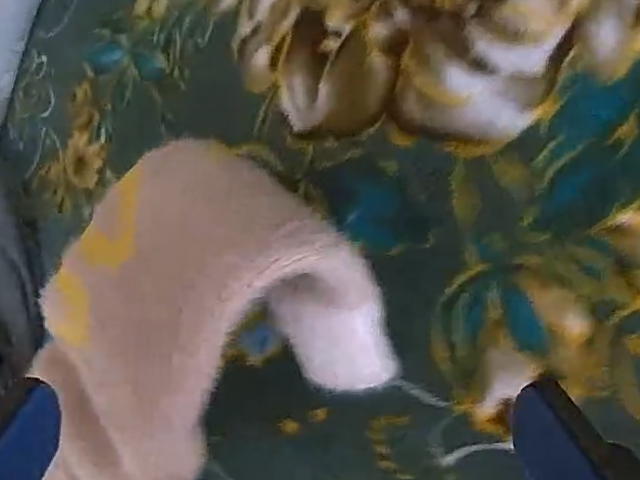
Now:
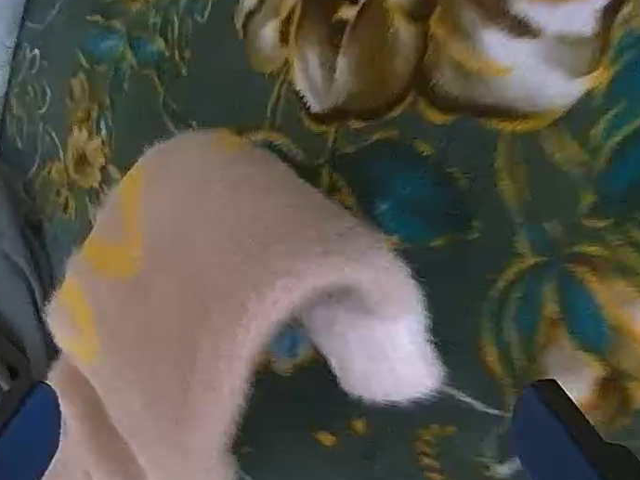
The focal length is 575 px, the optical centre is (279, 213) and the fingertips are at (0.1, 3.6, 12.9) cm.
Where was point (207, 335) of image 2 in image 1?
[188, 326]
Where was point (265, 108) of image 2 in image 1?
[253, 124]
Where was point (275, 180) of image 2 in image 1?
[258, 188]
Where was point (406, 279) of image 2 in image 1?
[368, 280]
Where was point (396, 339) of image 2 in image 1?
[357, 334]
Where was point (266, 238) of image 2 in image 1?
[248, 238]
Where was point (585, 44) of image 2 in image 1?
[535, 81]
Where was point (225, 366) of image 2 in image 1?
[203, 356]
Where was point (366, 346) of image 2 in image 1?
[330, 340]
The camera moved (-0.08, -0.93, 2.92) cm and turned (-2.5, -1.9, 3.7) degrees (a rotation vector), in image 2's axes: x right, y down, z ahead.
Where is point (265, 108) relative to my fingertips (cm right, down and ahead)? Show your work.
Same point in image 1: (253, 124)
Lens distortion: small
With the camera's turn undone = (253, 124) rotated by (2.5, 1.9, -3.7) degrees = (265, 100)
Parallax in y = 100 - 108 = -8 px, too small to triangulate
Estimated depth ~ 25.2 cm
Right of the camera = (x - centre x) * depth / focal length = (265 - 279) * 25.2 / 575 = -0.6 cm
Down from the camera = (y - centre y) * depth / focal length = (108 - 213) * 25.2 / 575 = -4.6 cm
Offset = (right, down, depth) - fingertips = (-0.6, -4.6, 25.2) - (0.1, 3.6, 12.9) = (-0.7, -8.2, 12.3) cm
Is that point where the fingertips would close? no
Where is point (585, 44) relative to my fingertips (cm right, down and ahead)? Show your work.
Same point in image 1: (535, 81)
Lens distortion: too large to triangulate
Estimated depth ~ 16.2 cm
Right of the camera ~ 10.0 cm
Down from the camera ~ -5.5 cm
Offset = (right, down, depth) - fingertips = (10.0, -5.5, 16.2) - (0.1, 3.6, 12.9) = (9.9, -9.1, 3.3) cm
Is that point where the fingertips would close? no
